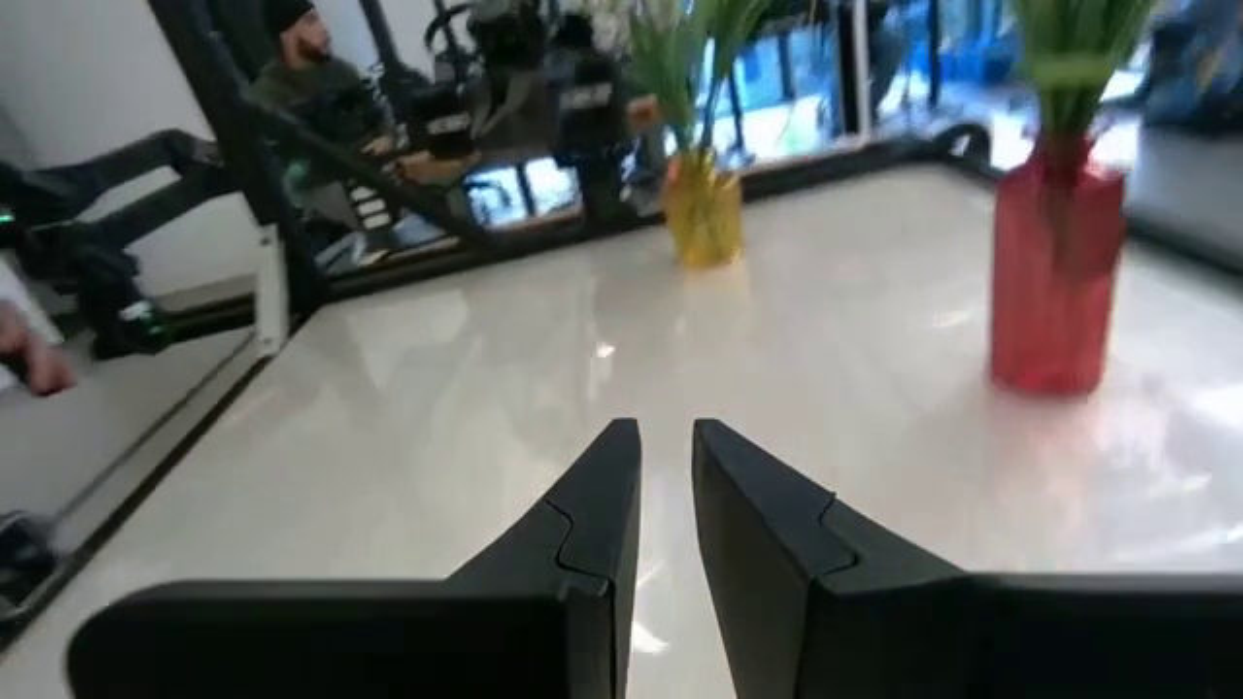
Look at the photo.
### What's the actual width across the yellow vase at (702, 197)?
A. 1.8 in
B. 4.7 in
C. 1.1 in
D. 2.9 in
D

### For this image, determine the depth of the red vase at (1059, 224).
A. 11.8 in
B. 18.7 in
A

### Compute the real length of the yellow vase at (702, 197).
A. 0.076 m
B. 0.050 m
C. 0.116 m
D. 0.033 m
C

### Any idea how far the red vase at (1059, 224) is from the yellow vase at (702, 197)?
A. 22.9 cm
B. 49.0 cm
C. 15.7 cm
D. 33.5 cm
D

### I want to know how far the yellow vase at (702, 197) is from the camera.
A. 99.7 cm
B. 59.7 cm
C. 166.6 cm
B

